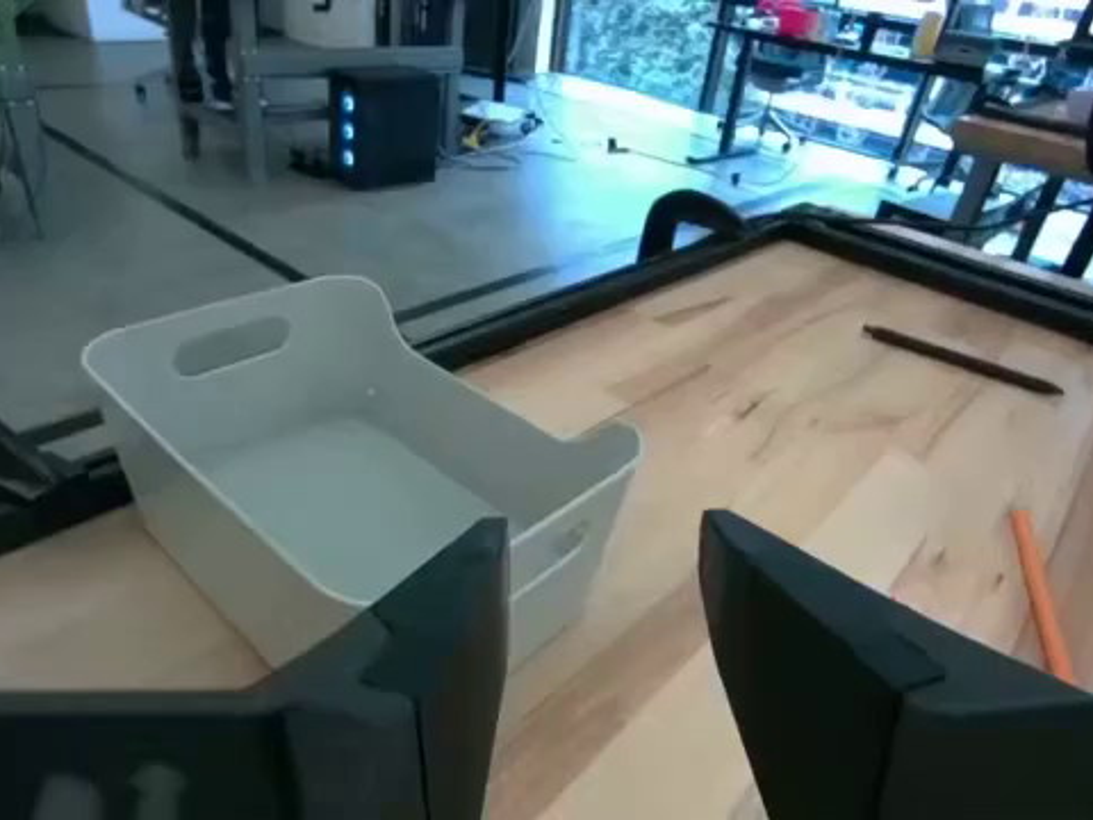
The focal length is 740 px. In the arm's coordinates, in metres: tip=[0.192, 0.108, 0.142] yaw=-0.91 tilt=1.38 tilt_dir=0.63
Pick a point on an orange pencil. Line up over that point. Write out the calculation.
Orange pencil: at (1030, 554)
Where the gripper would land: below the picture
Error right in the picture ≈ 0.267 m
Error up in the picture ≈ 0.200 m
Picture right, in the arm's axes = (cos(yaw), sin(yaw)) = (cos(-0.91), sin(-0.91)) = (0.614, -0.790)
Picture up, in the arm's axes = (-sin(yaw), cos(yaw)) = (0.790, 0.614)
Move = error right * picture right + error up * picture up = 0.267 * (0.614, -0.790) + 0.200 * (0.790, 0.614) = (0.322, -0.088) m
Goal = tip + move = (0.192, 0.108) + (0.322, -0.088) = (0.514, 0.020) m
Length of the move = sqrt(0.322^2 + (-0.088)^2) = 0.334 m
Lined up to begin with (within 0.02 m)? 0.334 >= 0.02, so no
